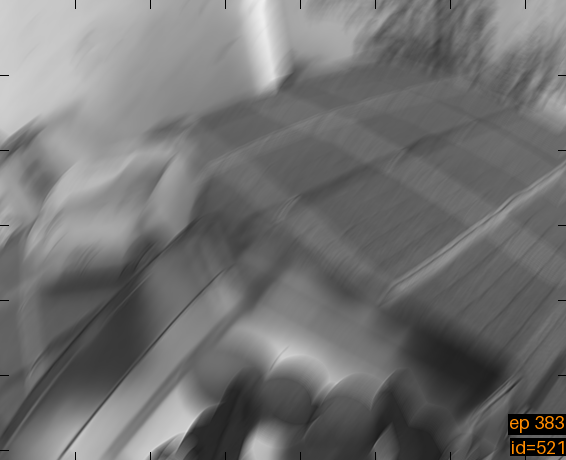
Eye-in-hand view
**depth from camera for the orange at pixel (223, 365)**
~13.6 cm

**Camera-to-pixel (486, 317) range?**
~16.6 cm

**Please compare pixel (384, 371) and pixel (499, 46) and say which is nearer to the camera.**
pixel (384, 371)

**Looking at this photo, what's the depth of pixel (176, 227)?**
~23.4 cm

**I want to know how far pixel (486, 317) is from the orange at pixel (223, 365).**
~14.5 cm

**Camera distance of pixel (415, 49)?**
~58.8 cm

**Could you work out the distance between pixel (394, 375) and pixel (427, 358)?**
~2.5 cm

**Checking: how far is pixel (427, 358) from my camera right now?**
~13.4 cm

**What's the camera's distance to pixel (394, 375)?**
~15.1 cm

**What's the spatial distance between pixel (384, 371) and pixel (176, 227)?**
~16.5 cm

